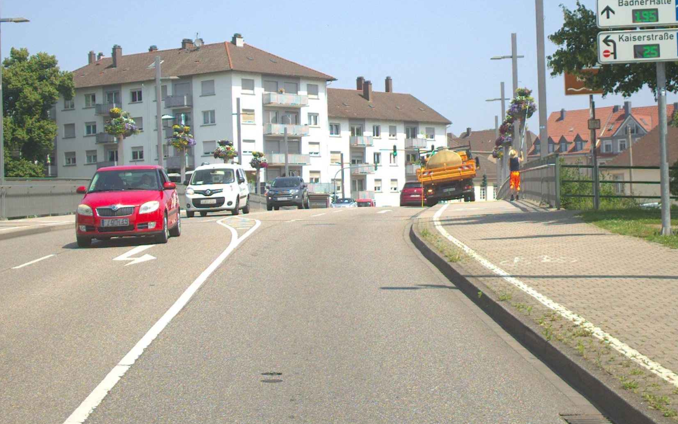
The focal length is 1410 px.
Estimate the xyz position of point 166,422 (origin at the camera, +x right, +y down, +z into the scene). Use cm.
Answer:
(-104, 127, 857)

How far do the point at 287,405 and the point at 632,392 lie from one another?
2198 millimetres

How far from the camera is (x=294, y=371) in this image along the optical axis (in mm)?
10569

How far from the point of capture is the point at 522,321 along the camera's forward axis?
13.1 metres

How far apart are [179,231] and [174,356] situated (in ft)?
49.0

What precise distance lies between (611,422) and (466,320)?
525 centimetres

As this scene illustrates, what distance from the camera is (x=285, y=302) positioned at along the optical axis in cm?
1569

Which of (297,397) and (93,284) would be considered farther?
(93,284)

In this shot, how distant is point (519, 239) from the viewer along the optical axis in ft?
76.3

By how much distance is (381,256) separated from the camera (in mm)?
22311

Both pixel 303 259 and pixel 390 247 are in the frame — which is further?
pixel 390 247

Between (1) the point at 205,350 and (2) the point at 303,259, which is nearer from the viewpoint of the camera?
(1) the point at 205,350

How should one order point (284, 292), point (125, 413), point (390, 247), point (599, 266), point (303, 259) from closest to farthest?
point (125, 413) < point (284, 292) < point (599, 266) < point (303, 259) < point (390, 247)

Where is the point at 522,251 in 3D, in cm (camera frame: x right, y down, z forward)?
(267, 58, 2057)

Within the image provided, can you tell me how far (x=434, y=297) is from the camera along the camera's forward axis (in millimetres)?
16230

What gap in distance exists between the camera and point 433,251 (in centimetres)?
2354

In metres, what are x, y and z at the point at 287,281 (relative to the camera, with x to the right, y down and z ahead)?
(-0.67, 0.89, 18.19)

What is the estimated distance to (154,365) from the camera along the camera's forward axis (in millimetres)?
10903

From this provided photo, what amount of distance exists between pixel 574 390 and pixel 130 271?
1077cm

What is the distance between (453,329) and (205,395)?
4158 mm

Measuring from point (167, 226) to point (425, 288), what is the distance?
9625mm

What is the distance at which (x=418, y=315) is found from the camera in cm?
1434

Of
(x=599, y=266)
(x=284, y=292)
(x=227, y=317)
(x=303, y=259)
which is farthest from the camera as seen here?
(x=303, y=259)
